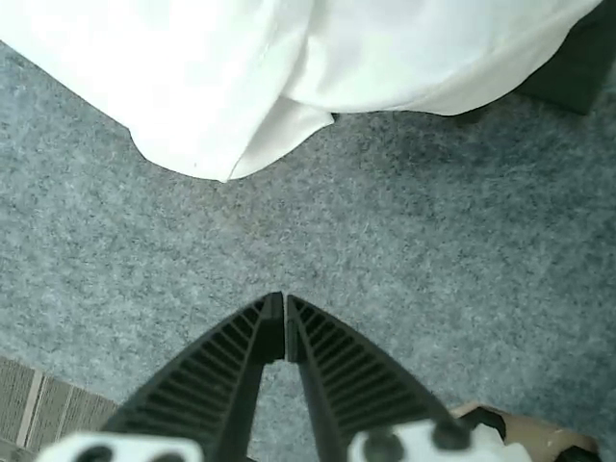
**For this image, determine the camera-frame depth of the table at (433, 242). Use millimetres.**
Estimated at 205 millimetres.

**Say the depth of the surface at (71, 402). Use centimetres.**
Estimated at 113.8 centimetres.

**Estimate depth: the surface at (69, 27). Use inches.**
It's about 5.1 inches away.

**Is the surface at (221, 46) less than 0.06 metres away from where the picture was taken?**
no

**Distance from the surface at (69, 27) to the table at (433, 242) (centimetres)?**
I'd say 16.4 centimetres.

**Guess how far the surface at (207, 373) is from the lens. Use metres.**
Approximately 0.094 metres.

